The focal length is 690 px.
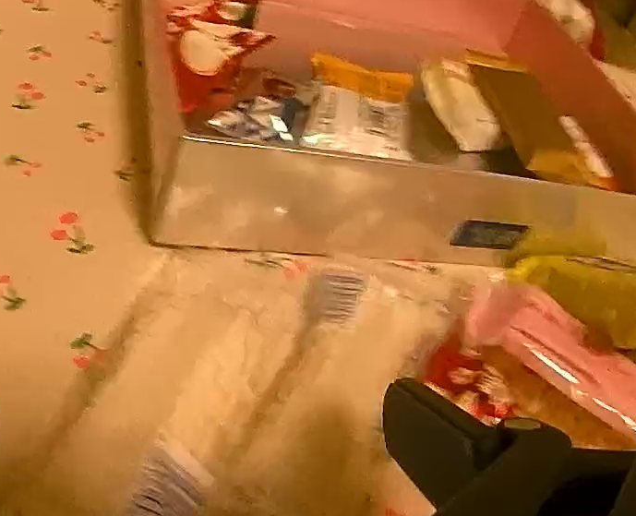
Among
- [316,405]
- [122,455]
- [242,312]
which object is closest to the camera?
[122,455]

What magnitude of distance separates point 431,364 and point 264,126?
0.120m

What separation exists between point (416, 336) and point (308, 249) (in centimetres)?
5.7

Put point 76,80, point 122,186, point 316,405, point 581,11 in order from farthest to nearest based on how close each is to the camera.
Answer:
point 581,11 > point 76,80 > point 122,186 > point 316,405

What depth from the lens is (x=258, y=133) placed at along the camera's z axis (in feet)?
0.879

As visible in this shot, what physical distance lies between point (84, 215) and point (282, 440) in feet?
0.349

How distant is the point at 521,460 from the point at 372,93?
0.247m

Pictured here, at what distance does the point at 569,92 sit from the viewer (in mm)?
390

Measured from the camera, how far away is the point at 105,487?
170 mm

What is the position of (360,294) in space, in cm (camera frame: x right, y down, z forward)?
(1.4, 1.2, 22.2)

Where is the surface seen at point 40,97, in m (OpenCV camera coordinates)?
(-0.115, -0.068, 0.265)

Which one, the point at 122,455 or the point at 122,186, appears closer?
the point at 122,455

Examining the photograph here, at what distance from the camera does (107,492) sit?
17.0cm

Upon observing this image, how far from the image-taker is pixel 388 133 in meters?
0.294

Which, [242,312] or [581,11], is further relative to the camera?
[581,11]

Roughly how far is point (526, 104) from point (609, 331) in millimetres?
151

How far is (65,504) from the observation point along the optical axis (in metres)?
0.163

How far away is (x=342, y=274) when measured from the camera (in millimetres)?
240

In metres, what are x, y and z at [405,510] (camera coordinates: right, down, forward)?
(0.028, 0.074, 0.194)

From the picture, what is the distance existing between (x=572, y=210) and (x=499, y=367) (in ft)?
0.290

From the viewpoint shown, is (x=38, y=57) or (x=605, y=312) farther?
(x=38, y=57)

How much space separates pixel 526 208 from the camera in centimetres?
25.8

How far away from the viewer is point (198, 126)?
27.1cm
